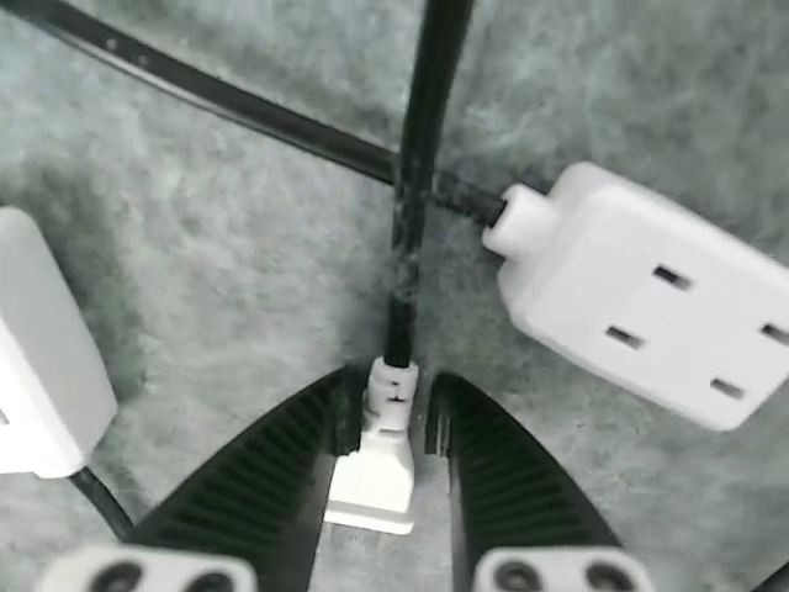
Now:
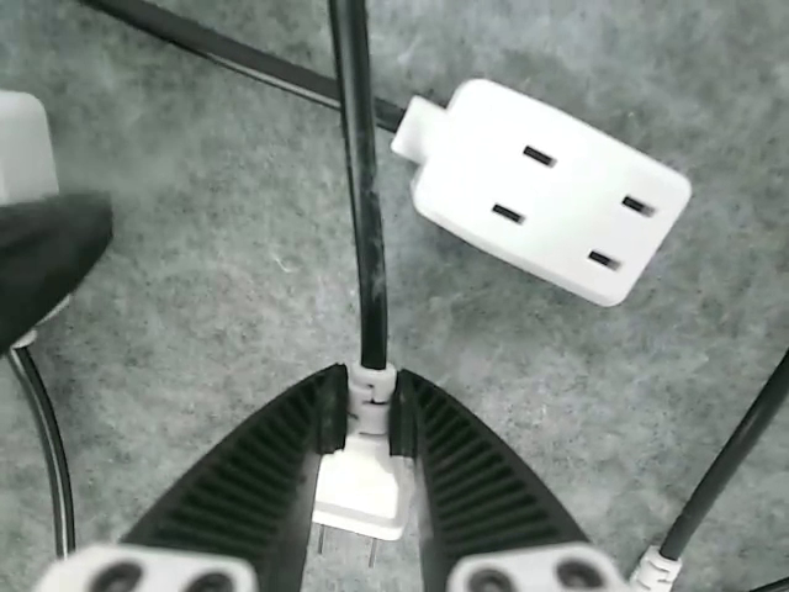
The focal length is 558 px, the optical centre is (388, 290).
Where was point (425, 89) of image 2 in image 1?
[524, 167]
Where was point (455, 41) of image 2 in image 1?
[566, 113]
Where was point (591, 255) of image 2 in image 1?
[712, 383]
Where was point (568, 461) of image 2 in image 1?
[635, 548]
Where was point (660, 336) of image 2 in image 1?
[756, 435]
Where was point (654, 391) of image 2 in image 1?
[738, 487]
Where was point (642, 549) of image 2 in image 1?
out of view
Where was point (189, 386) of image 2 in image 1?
hidden
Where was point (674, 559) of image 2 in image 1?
out of view
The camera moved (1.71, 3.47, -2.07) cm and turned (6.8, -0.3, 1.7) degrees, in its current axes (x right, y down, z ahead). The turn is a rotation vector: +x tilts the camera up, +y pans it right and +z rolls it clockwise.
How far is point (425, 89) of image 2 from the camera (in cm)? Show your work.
Match in image 1: (524, 167)
Lens distortion: small
Corrected for the turn = (524, 167) rotated by (-6.8, 0.3, -1.7) degrees = (522, 231)
Parallax in y = 231 - 89 = 142 px
Pixels from centre = 231 - 290 = -59 px
Depth = (focal length × move down - pixels from centre × move ahead) / parallax = (558 × 3.47 - (-59) × (-2.07)) / 142 = (1936.26 - 122.13) / 142 = 1814.13 / 142 = 12.8 cm
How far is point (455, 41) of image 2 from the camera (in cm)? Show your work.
Match in image 1: (566, 113)
Lens distortion: small
Corrected for the turn = (566, 113) rotated by (-6.8, 0.3, -1.7) degrees = (560, 178)
Parallax in y = 178 - 41 = 137 px
Pixels from centre = 178 - 290 = -112 px
Depth = (focal length × move down - pixels from centre × move ahead) / parallax = (558 × 3.47 - (-112) × (-2.07)) / 137 = (1936.26 - 231.84) / 137 = 1704.42 / 137 = 12.4 cm
